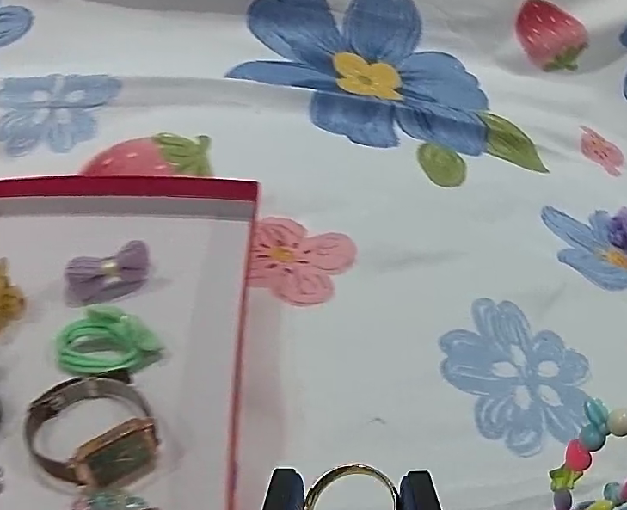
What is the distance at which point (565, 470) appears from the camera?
6.55 inches

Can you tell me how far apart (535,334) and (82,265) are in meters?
0.277

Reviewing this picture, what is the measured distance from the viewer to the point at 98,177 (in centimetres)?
33.3

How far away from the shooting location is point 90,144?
0.399 metres

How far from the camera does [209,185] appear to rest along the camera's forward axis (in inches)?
13.44

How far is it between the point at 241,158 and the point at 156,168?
6.4 centimetres

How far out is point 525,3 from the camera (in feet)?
1.981

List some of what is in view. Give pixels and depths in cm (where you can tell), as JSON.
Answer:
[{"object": "watch", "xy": [99, 439], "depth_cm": 18.9}, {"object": "purple bow", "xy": [108, 269], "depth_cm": 27.7}, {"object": "thin gold ring", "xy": [353, 507]}, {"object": "colourful beaded bracelet", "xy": [611, 465]}, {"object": "red tray", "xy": [236, 337], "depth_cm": 27.3}]

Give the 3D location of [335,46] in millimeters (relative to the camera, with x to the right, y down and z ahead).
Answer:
(20, -231, 552)

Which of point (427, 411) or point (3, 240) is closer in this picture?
point (427, 411)

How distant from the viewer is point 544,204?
46.5 cm

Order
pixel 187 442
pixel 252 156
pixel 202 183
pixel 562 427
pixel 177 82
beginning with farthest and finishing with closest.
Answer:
pixel 177 82, pixel 252 156, pixel 202 183, pixel 562 427, pixel 187 442

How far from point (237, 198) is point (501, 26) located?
18.44 inches

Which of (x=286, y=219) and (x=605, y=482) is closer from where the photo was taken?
(x=605, y=482)

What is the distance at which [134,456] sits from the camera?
0.199 m

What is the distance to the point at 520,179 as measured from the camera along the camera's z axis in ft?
1.597

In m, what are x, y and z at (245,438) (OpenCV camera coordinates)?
(-0.032, 0.082, 0.228)

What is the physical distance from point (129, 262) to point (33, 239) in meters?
0.091
